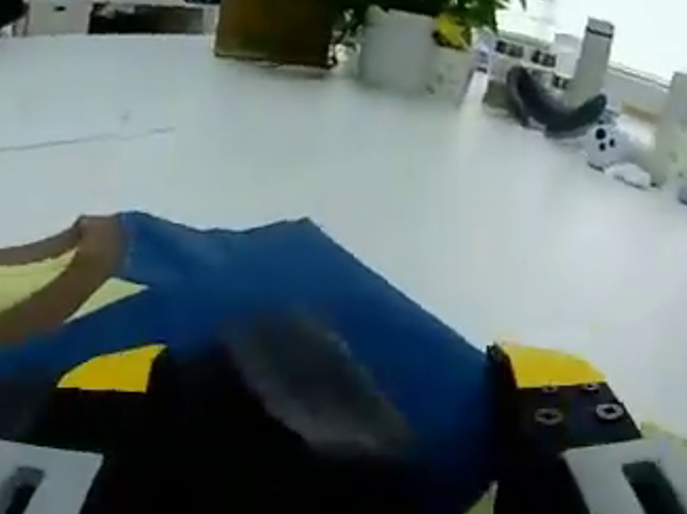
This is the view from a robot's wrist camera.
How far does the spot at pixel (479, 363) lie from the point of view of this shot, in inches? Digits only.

6

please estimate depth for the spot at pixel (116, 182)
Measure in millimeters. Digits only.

239

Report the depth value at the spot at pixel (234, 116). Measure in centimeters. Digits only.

39

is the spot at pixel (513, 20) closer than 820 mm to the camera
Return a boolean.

false

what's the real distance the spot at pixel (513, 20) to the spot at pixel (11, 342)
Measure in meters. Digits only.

2.43

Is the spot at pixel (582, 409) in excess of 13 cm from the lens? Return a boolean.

false

